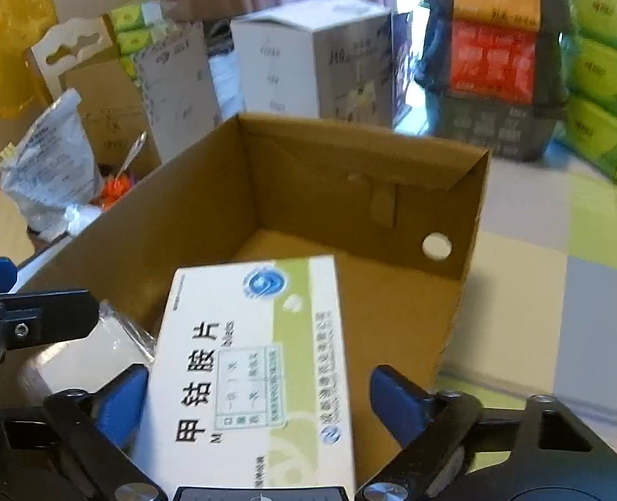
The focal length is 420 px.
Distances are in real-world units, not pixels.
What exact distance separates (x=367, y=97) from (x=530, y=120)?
0.202 meters

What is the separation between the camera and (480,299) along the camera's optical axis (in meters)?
0.343

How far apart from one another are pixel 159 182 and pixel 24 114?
4.204 feet

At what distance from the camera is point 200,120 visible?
4.060ft

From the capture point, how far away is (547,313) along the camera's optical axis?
0.324m

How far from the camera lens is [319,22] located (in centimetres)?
37.9

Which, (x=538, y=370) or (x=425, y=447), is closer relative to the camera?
(x=425, y=447)

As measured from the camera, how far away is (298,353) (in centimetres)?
13.4

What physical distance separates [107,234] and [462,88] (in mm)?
419

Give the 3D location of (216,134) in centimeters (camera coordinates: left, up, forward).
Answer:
(7.2, 9.4, 32.8)

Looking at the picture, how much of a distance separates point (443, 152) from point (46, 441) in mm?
284

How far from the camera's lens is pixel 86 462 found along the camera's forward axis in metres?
0.057

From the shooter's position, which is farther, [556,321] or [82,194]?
[82,194]

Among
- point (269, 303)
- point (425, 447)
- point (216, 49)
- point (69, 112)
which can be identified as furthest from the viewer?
point (216, 49)

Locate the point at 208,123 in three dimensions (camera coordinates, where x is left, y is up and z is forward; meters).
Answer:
(0.310, 0.407, 1.281)

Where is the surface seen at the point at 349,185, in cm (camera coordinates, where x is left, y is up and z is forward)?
(-3.4, 5.2, 34.0)

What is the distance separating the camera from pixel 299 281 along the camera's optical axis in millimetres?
157

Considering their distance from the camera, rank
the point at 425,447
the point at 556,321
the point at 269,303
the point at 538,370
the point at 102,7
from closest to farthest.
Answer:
the point at 425,447
the point at 269,303
the point at 538,370
the point at 556,321
the point at 102,7

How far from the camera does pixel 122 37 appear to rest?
3.733 feet

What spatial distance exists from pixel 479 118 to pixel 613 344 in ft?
1.016

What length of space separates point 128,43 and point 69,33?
206 mm

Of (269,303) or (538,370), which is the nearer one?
(269,303)

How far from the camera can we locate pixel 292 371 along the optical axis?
0.129 m
